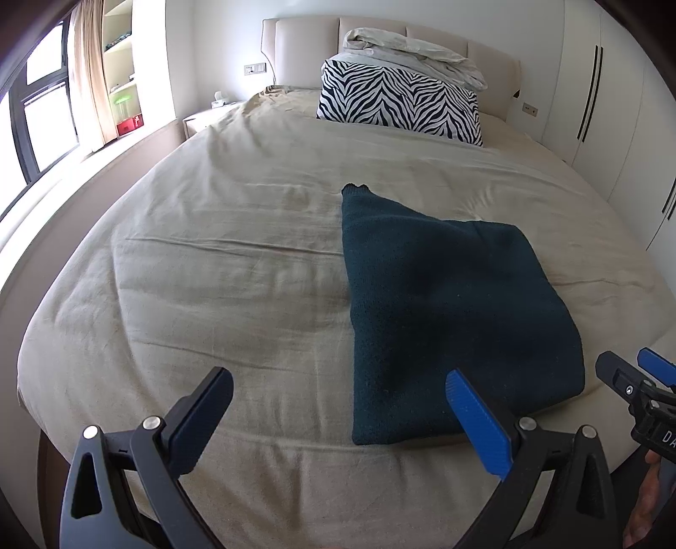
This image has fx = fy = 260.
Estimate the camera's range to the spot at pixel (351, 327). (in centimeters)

From the viewpoint of this photo, the spot at pixel (351, 327) is 23.7 centimetres away.

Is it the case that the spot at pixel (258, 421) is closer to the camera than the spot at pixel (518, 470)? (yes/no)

no

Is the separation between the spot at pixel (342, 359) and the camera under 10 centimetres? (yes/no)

no

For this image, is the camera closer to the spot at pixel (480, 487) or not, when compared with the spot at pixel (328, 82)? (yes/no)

yes

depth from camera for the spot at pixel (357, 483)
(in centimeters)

Judging by eye, the spot at pixel (357, 483) is 15.1 centimetres from the camera.

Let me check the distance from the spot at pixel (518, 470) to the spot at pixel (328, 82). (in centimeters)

The 3D distance between the spot at pixel (518, 470) and the spot at pixel (328, 82) comes to 108.3 centimetres.

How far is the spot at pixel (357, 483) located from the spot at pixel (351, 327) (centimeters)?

A string stretched from the spot at pixel (357, 483) to the spot at pixel (351, 327) would measure 13.8 centimetres.

